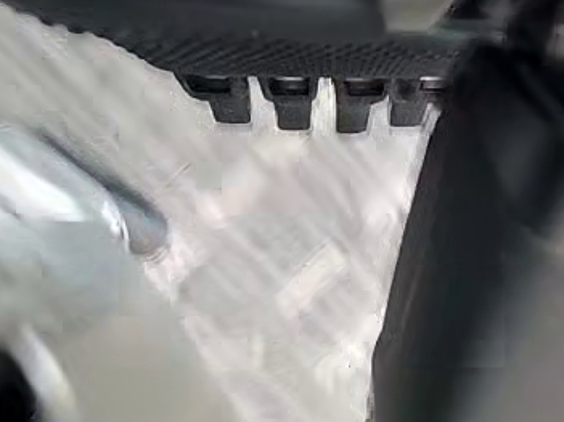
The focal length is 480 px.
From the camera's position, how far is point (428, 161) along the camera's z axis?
0.202ft

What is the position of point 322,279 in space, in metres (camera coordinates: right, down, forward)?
(0.057, 0.096, 0.660)

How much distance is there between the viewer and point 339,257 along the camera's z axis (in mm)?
660

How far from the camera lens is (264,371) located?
66.4cm

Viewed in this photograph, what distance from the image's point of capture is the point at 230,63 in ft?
0.247

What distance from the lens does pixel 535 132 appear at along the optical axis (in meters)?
0.043

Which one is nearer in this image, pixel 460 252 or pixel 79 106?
pixel 460 252

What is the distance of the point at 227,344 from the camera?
646mm

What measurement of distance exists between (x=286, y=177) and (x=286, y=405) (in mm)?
326

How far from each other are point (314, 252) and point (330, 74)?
57.8 cm

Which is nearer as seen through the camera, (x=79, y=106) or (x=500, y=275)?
(x=500, y=275)

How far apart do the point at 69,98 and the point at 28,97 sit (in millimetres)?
42

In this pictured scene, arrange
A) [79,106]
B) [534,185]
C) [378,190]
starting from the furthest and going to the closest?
[378,190] → [79,106] → [534,185]

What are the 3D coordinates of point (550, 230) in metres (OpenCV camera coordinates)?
(0.025, 0.002, 0.043)

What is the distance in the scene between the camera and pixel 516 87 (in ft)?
0.150

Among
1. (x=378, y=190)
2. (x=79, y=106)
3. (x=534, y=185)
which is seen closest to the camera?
(x=534, y=185)

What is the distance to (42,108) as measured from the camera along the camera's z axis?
0.558 m

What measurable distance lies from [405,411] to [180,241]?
0.565 m

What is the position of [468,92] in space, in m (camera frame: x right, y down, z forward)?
(0.021, -0.013, 0.052)

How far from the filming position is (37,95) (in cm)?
55.5

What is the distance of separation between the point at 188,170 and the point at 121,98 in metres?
0.111

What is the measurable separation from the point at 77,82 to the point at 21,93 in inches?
2.33

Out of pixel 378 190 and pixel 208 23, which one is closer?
pixel 208 23
